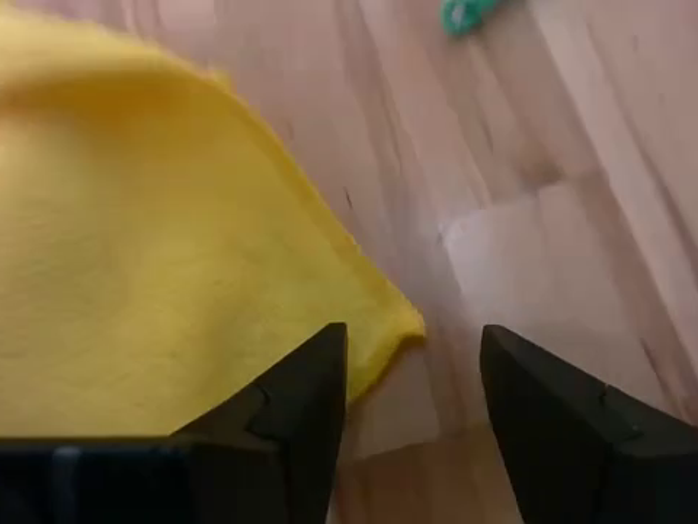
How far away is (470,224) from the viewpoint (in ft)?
0.358

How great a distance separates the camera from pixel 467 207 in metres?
0.110

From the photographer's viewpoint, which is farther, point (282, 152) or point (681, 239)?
point (282, 152)

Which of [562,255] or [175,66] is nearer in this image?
[562,255]

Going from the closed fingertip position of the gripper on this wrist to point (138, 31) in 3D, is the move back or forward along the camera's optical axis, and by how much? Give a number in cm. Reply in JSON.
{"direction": "forward", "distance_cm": 2.9}

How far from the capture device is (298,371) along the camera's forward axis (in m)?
0.078

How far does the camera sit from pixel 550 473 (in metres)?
0.070

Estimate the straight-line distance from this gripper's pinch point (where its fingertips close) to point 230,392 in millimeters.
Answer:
47

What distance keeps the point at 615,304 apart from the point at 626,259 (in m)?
0.011

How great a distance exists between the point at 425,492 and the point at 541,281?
53 millimetres

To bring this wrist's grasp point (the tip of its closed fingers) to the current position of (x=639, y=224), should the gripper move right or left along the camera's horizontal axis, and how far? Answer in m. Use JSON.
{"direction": "right", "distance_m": 0.048}

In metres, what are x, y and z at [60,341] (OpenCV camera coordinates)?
(-0.071, 0.020, 0.119)

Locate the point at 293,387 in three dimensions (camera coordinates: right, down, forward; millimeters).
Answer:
(-8, 19, 72)

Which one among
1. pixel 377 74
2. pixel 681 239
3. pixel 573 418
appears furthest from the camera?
pixel 377 74

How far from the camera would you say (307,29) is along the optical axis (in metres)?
0.128

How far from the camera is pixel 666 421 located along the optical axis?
0.060m

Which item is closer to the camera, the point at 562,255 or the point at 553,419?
the point at 553,419

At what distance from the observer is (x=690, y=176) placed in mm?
102

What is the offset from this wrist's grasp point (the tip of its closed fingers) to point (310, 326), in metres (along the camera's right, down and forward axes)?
(-0.026, -0.005, 0.004)

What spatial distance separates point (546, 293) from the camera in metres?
0.103

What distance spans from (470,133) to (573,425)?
2.92 inches

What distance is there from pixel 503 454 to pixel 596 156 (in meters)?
0.071

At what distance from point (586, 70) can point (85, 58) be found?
12.7 cm

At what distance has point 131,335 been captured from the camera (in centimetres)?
11.8

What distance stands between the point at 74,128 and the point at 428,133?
9.1 cm

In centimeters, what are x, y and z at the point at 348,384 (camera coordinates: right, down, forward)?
(0.0, 2.8, 10.6)

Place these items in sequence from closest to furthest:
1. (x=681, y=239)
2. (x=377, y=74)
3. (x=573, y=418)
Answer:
(x=573, y=418)
(x=681, y=239)
(x=377, y=74)
